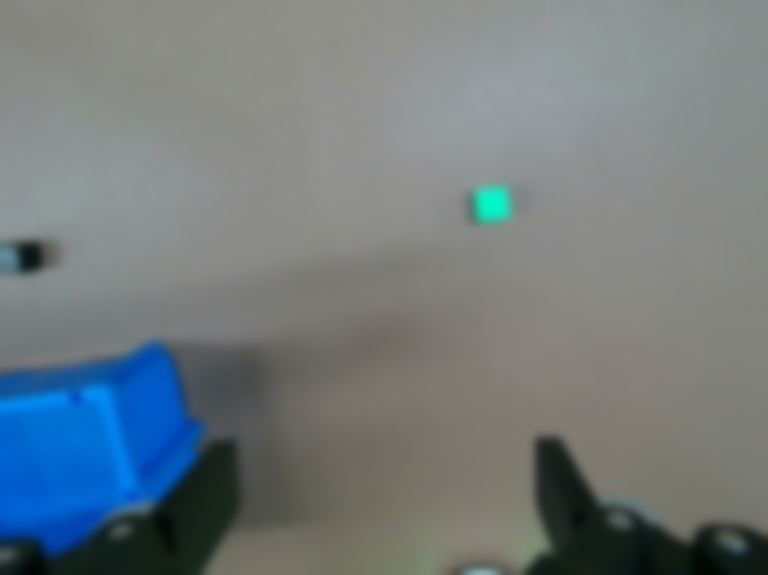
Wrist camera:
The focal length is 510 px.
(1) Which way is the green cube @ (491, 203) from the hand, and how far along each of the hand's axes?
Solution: 0.095m to the right, 0.080m up and 0.410m forward
